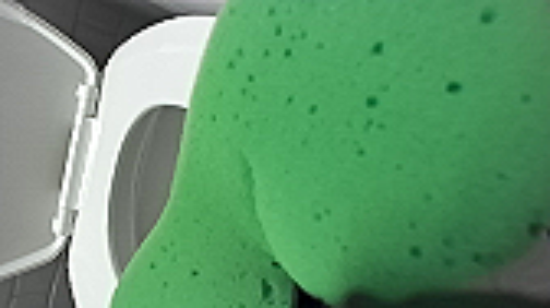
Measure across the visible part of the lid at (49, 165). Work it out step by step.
Real size: about 30.3 cm
Edges: (49, 27), (49, 260)
Apparent size = 260 - 27 = 233 px
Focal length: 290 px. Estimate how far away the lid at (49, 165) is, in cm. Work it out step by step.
Distance = focal length * real size / apparent size = 290 * 30.3 / 233 = 37.7 cm
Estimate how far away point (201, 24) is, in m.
0.271
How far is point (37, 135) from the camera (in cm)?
36.4
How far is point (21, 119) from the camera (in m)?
0.351
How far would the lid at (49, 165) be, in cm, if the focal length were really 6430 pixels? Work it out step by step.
Distance = focal length * real size / apparent size = 6430 * 30.3 / 233 = 836.2 cm
